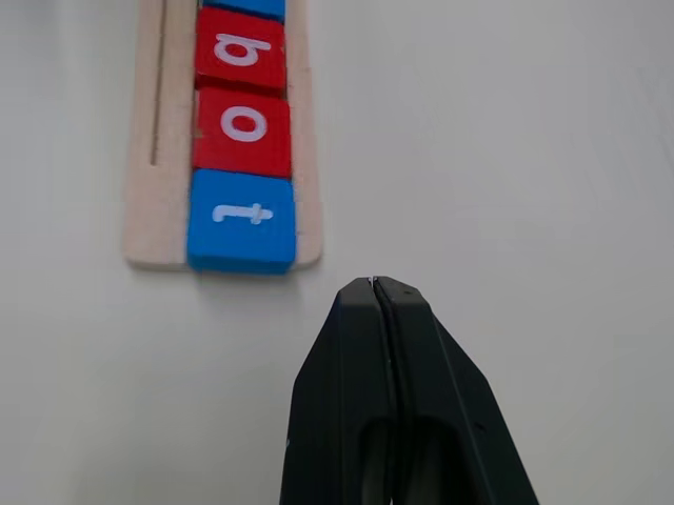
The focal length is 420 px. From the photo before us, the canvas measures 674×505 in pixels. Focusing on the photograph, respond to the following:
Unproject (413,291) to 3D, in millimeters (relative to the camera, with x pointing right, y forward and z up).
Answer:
(17, 84, -8)

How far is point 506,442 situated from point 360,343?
0.026m

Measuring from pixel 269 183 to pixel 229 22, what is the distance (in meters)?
0.073

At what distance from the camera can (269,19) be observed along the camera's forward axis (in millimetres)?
174

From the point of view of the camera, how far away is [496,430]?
0.061 m

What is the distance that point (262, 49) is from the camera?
0.168 m

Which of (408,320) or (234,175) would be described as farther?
(234,175)

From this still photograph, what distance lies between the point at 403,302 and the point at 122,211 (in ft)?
0.373

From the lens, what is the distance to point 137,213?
0.474 feet

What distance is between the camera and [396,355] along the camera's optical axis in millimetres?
67

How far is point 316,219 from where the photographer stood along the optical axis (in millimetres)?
165

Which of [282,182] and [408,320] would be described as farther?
[282,182]

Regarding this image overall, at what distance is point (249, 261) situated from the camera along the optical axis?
142 mm

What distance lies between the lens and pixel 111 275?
0.140 metres

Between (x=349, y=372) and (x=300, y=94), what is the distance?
14.1cm

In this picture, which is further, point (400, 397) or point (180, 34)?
point (180, 34)

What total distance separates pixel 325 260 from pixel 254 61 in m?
0.084

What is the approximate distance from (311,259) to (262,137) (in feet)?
0.162

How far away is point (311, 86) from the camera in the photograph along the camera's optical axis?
18.1 cm

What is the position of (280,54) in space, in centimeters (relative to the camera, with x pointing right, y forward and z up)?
(-2.1, 17.1, 8.2)

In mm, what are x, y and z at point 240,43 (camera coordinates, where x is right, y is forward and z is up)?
(-36, 166, 84)
